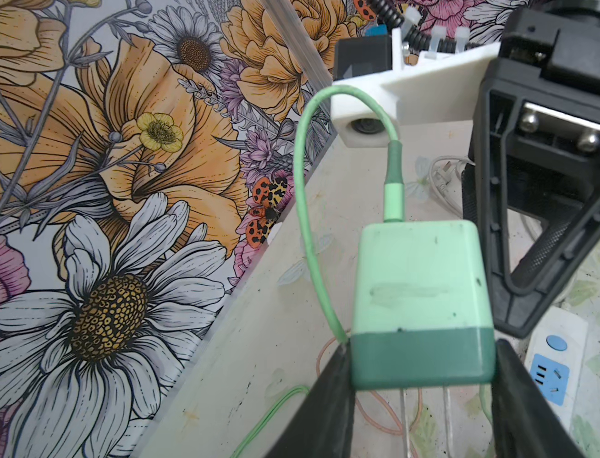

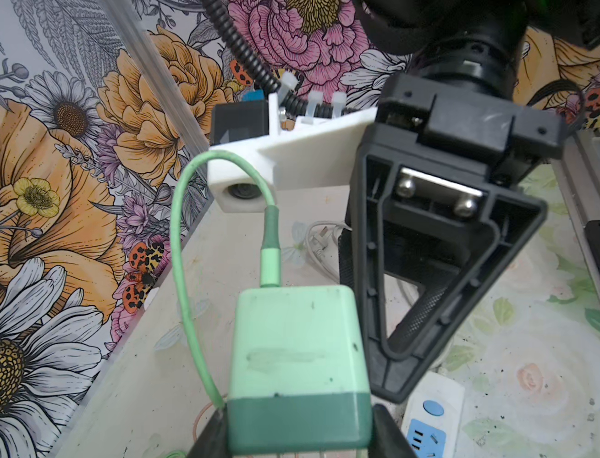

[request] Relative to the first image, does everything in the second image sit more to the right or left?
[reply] Left
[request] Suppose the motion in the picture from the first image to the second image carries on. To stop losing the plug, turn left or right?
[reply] Left
